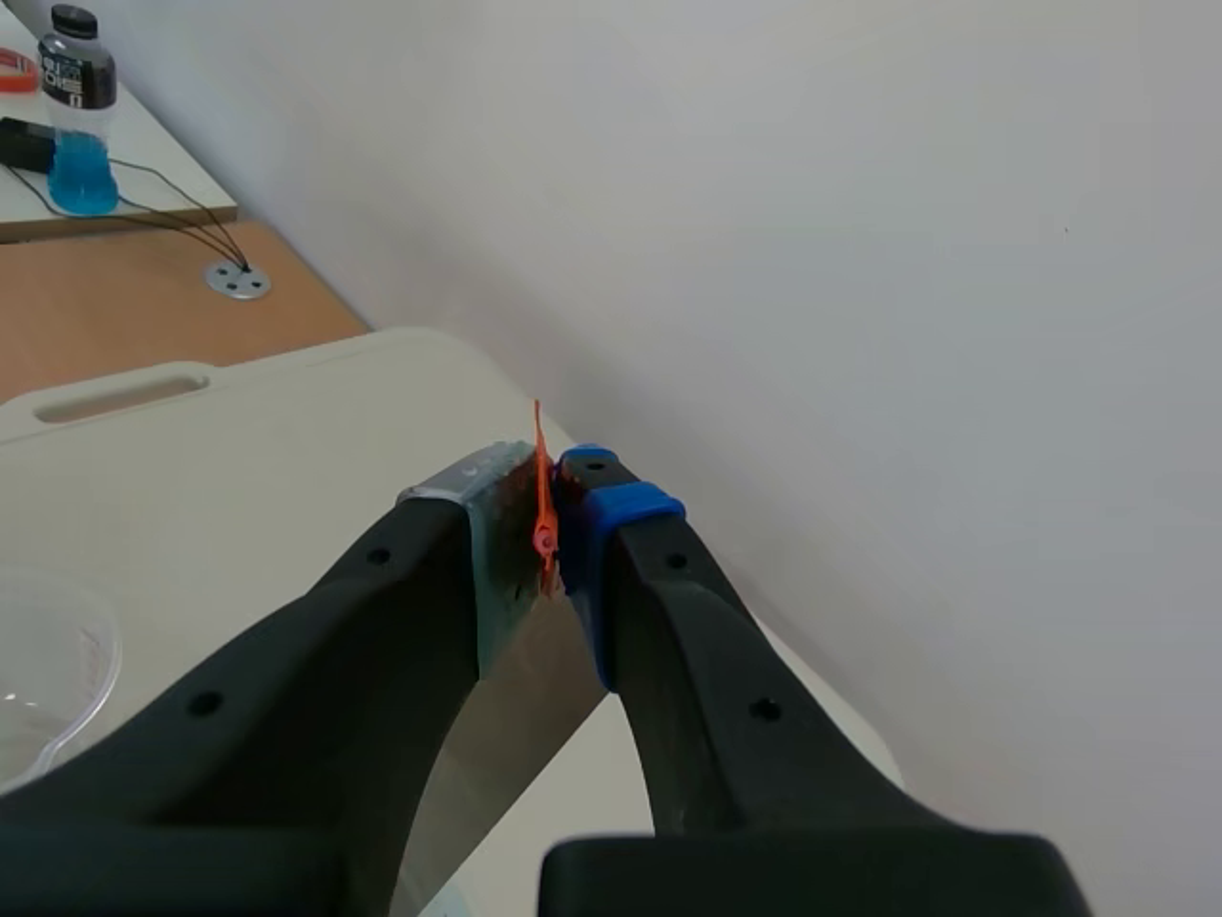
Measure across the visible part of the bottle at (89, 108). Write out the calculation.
True size ≈ 6.5 cm
Edge pixels: (51, 111), (113, 107)
Apparent size = √((113 − 51)² + (111 − 107)²) = 62 px
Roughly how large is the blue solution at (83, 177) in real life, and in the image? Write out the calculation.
True size ≈ 9.1 cm
Edge pixels: (83, 132), (83, 214)
Apparent size = 214 − 132 = 82 px
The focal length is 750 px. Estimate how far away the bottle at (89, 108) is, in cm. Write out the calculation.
Distance from the camera = focal length × true size ÷ apparent size = 750 × 6.5 ÷ 62 = 78.6 cm
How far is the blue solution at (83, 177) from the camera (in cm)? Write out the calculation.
Distance from the camera = focal length × true size ÷ apparent size = 750 × 9.1 ÷ 82 = 83.2 cm
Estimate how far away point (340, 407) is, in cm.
54.8
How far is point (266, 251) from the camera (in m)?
0.979
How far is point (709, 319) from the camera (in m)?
0.669
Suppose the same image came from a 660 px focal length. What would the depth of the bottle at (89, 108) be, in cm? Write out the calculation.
Distance from the camera = focal length × true size ÷ apparent size = 660 × 6.5 ÷ 62 = 69.2 cm
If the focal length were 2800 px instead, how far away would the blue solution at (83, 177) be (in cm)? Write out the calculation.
Distance from the camera = focal length × true size ÷ apparent size = 2800 × 9.1 ÷ 82 = 310.7 cm
